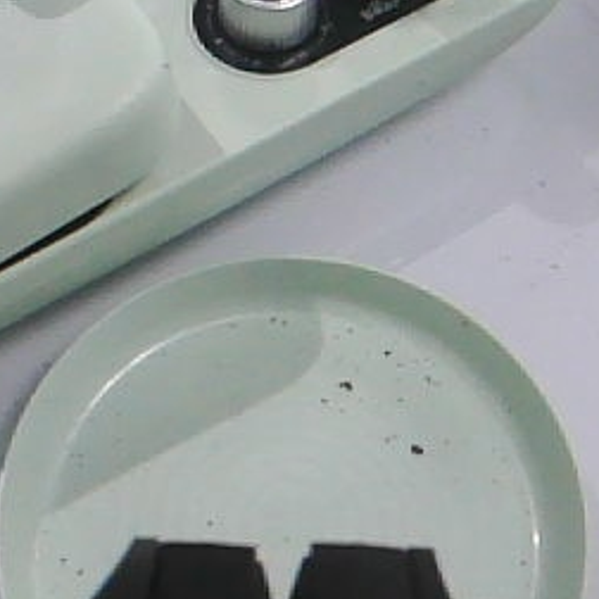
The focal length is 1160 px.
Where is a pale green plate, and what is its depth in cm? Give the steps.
Pixel: (279, 405)
Edges: (12, 444), (580, 501)
Span in the image = √((580 - 12)² + (501 - 444)²) = 571 px
Real span ≈ 18.3 cm
Distance = focal length × real span / span in the image = 1160 × 18.3 / 571 = 37.2 cm
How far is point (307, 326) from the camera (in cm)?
41.0
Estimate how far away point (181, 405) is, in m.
0.395
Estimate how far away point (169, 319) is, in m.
0.402
